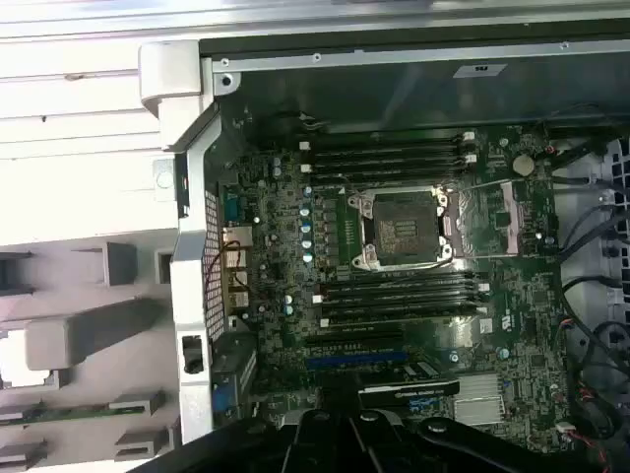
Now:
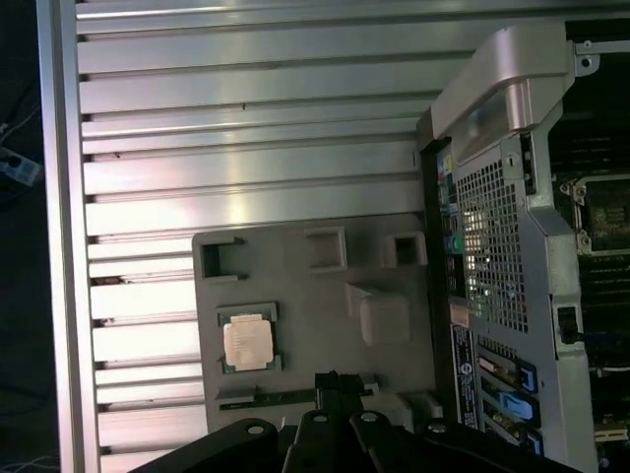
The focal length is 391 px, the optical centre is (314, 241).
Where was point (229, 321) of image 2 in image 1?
[7, 336]
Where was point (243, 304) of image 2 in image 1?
[28, 319]
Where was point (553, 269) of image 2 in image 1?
[177, 296]
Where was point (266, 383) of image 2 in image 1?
[52, 398]
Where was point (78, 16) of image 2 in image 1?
out of view
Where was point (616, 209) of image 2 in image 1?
[406, 222]
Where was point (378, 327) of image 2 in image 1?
[33, 351]
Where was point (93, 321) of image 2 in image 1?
out of view
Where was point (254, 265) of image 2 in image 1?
[41, 280]
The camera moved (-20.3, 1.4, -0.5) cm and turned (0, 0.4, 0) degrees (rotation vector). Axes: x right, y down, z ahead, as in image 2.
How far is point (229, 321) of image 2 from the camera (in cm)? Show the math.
Same point in image 1: (7, 336)
Lens distortion: small
With the camera's turn undone = (7, 336) rotated by (0, -0.4, 0) degrees = (3, 337)
Shift in x = 3 - 229 = -226 px
Pixels from centre = 3 - 314 = -311 px
Depth = (focal length * move right - pixels from centre * move ahead) / shift = (391 * (-20.3) - (-311) * (-0.5)) / (-226) = (-7937.3 - 155.5) / (-226) = -8092.8 / (-226) = 35.8 cm
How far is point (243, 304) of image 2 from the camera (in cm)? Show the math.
Same point in image 1: (28, 319)
Lens distortion: small
With the camera's turn undone = (28, 319) rotated by (0, -0.4, 0) degrees = (24, 319)
Shift in x = 24 - 243 = -219 px
Pixels from centre = 24 - 314 = -290 px
Depth = (focal length * move right - pixels from centre * move ahead) / shift = (391 * (-20.3) - (-290) * (-0.5)) / (-219) = (-7937.3 - 145) / (-219) = -8082.3 / (-219) = 36.9 cm
